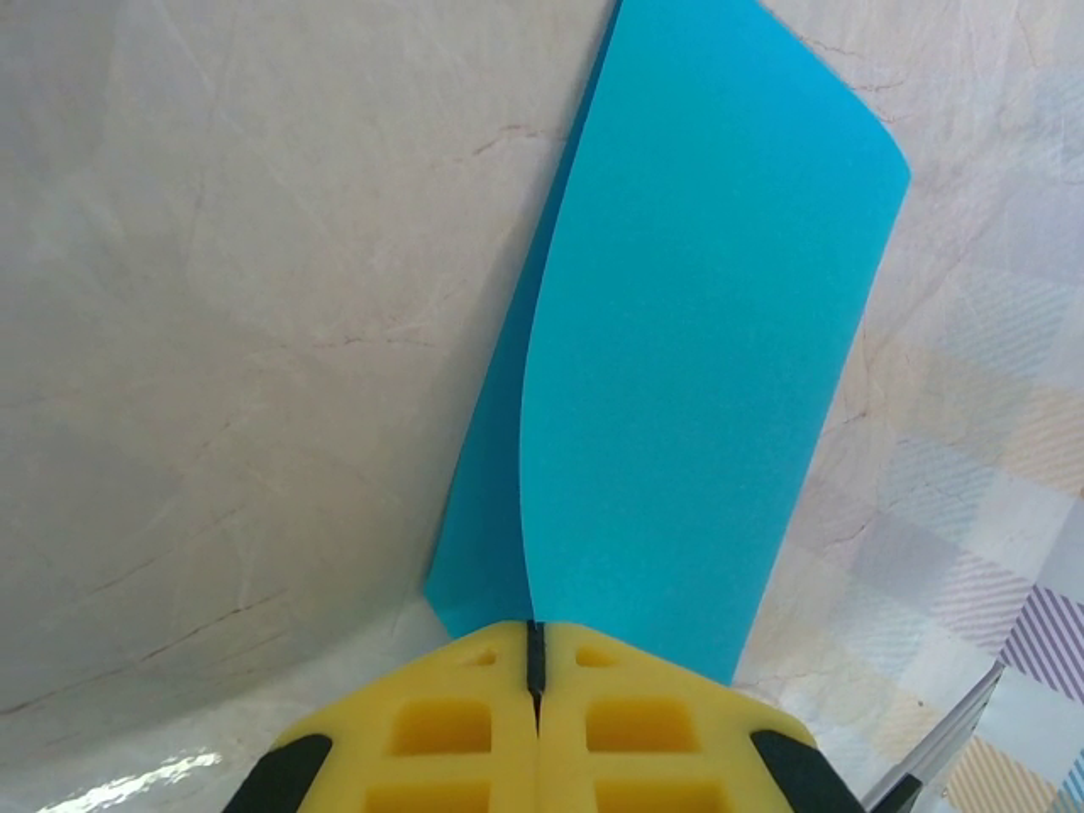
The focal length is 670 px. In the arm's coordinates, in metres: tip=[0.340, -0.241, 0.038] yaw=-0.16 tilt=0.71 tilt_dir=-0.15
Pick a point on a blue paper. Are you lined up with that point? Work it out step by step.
Blue paper: at (735, 187)
Spot straight below the gripper: (465, 597)
Gap right in the image ≈ 0.056 m
Gap up in the image ≈ 0.057 m
Image right, in the arm's axes = (cos(yaw), sin(yaw)) = (cos(-0.16), sin(-0.16)) = (0.987, -0.159)
Image up, in the arm's axes = (-sin(yaw), cos(yaw)) = (0.159, 0.987)
Move = gap right · image right + gap up · image up = 0.056 · (0.987, -0.159) + 0.057 · (0.159, 0.987) = (0.064, 0.047) m
New position = tip + move = (0.340, -0.241) + (0.064, 0.047) = (0.404, -0.194) m
Length of the move = √(0.064² + 0.047²) = 0.079 m
Lined up (within 0.02 m)? 0.079 ≥ 0.02, so no
